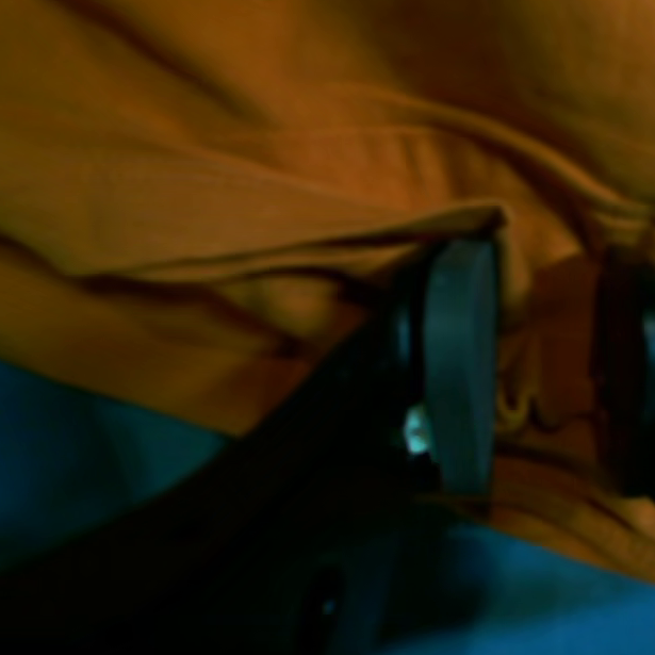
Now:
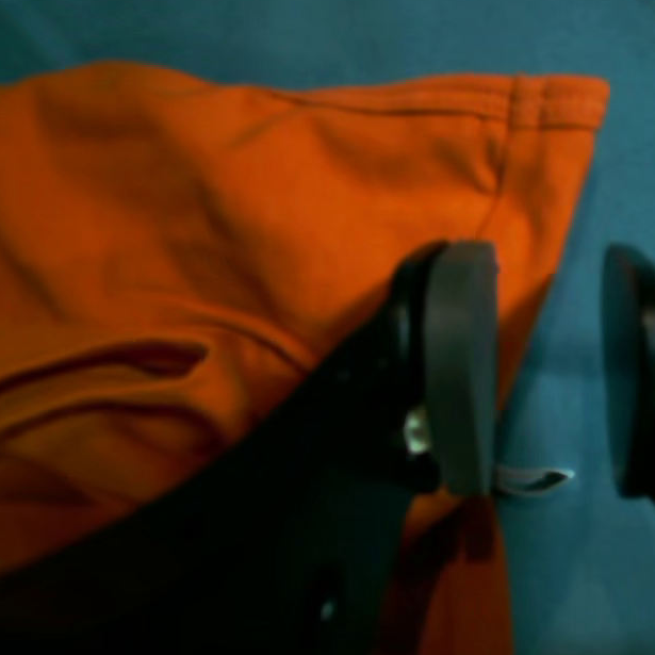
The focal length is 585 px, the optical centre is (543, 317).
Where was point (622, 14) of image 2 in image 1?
out of view
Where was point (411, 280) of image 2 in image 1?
on the gripper
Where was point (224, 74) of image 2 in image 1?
out of view
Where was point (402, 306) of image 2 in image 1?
on the gripper
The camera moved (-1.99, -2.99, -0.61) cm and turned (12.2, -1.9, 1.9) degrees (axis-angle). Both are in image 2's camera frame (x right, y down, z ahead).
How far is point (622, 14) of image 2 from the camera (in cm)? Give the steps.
In image 1: out of view, so can't triangulate
Depth by eye ≈ 14.2 cm
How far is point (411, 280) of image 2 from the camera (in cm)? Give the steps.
In image 1: it moves with the camera, so can't triangulate
Depth by eye ≈ 9.0 cm
